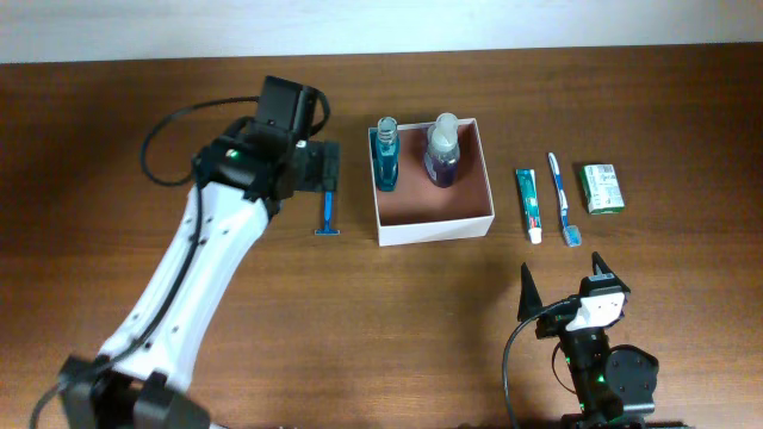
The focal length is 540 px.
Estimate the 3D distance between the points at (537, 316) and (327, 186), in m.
0.328
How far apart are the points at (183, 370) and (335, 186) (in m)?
0.342
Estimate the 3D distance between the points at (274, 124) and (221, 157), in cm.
7.5
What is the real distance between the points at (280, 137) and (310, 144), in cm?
12.8
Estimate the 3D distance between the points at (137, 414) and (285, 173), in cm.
24.1
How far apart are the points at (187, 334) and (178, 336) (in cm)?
1.0
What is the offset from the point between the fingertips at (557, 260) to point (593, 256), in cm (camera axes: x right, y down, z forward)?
4.8, -0.6, -0.8
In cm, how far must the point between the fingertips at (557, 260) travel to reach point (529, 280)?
6.4
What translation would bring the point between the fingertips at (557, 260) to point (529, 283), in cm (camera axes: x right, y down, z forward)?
-4.9, 2.8, -3.7
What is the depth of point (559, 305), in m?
0.708
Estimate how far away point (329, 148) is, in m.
0.715
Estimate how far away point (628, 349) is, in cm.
61.4
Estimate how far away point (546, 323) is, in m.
0.703
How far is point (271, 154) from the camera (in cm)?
51.3
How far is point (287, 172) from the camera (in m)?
0.531
